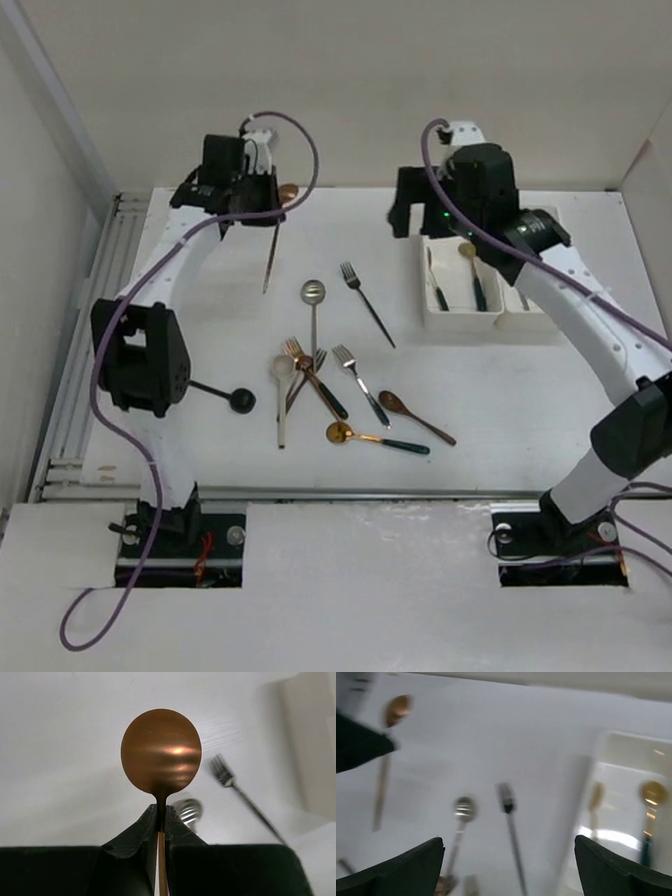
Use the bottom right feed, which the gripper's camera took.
Q: Does the dark-handled fork at <507, 801> lie on the left-hand or right-hand side of the gripper?
A: Left.
Q: The silver spoon at <464, 811>, left of the hand or right of it?
A: Left.
Q: From the fingertips, how far forward (along the gripper axis) is the dark-handled fork at <507, 801>? Give it in centimeters. A rough figure will do.
A: 22 centimetres.
